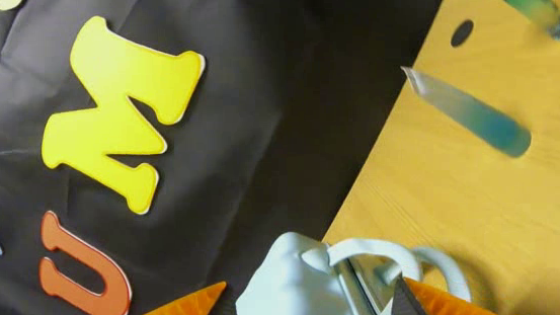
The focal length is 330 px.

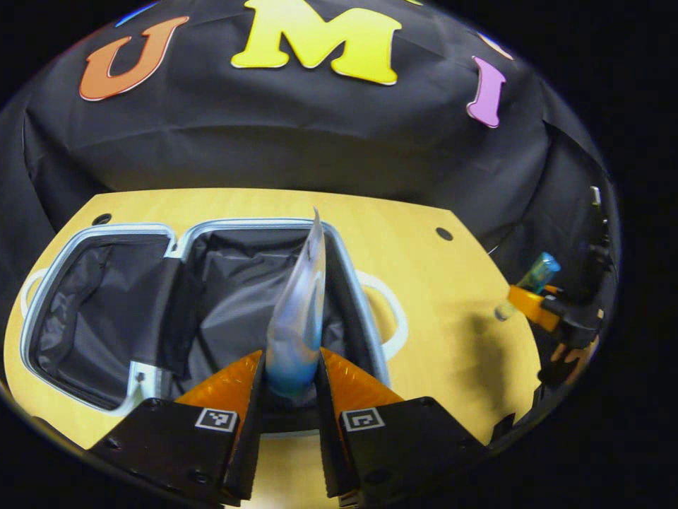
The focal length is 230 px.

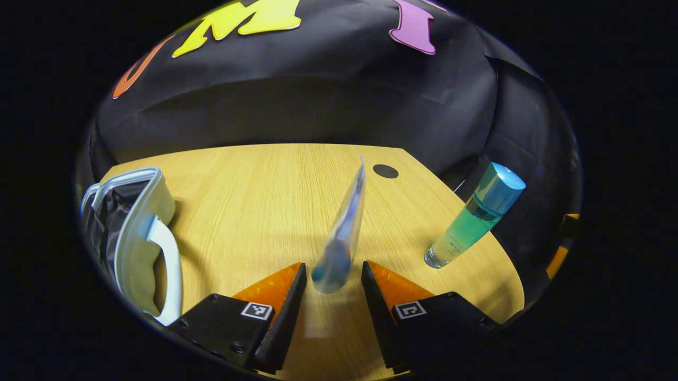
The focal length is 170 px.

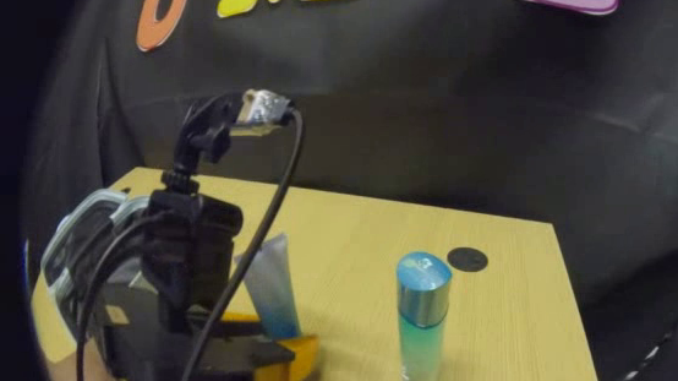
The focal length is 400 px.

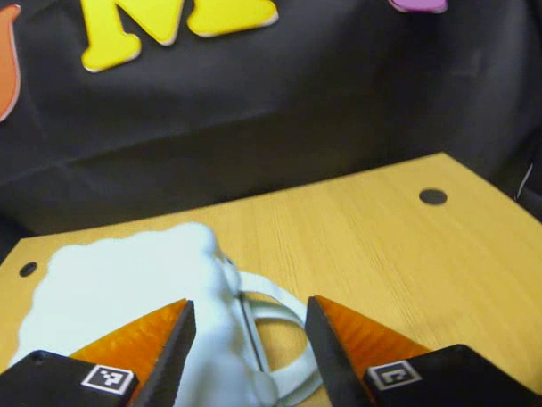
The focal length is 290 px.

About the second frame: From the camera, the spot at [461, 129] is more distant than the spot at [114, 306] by 289 mm.
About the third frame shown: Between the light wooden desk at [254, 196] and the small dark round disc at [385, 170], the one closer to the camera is the light wooden desk.
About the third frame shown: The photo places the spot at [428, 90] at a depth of 342 mm.
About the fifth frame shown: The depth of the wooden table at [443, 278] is 296 mm.
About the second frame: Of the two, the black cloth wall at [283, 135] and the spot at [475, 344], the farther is the black cloth wall at [283, 135].
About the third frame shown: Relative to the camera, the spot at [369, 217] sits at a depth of 212 mm.
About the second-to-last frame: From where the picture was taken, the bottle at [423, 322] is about 235 mm away.
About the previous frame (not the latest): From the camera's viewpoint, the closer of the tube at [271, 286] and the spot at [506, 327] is the tube at [271, 286].
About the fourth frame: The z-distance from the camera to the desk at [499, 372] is 312 mm.
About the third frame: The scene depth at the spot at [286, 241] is 165 mm.
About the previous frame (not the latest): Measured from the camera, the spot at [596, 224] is 543 mm away.
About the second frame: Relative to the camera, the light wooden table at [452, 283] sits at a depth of 417 mm.
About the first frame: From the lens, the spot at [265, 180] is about 556 mm away.
